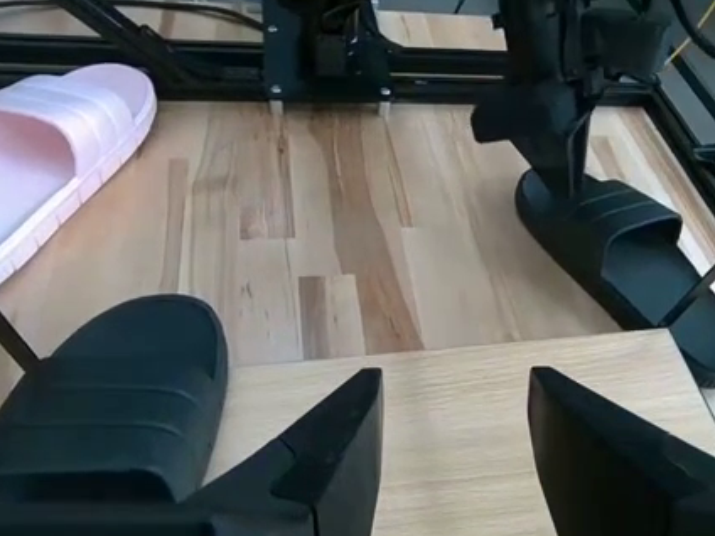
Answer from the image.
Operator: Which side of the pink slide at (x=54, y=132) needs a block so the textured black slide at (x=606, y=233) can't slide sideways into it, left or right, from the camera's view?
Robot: right
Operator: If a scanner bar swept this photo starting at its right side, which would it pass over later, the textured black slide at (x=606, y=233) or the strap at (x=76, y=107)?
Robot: the strap
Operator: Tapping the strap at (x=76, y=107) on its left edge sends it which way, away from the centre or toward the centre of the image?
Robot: toward the centre
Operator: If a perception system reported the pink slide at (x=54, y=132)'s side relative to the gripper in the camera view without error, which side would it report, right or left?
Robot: left
